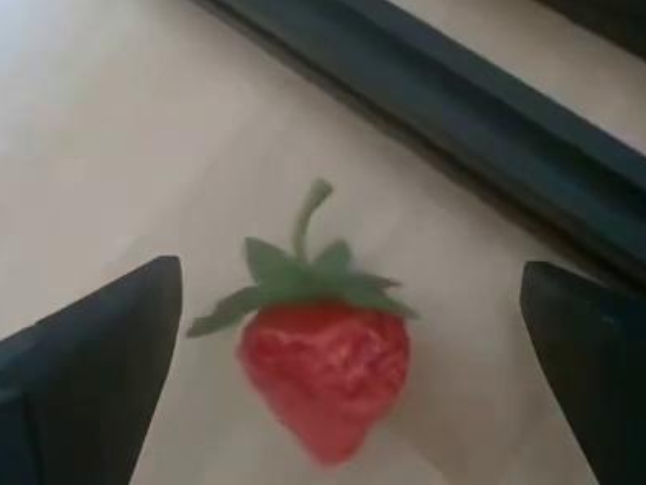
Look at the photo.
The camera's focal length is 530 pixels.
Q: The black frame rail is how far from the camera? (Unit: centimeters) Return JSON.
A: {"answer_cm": 12}
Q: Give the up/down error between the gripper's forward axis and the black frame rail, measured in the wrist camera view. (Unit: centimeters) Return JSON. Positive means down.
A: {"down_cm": -3}
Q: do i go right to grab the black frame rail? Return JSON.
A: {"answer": true}
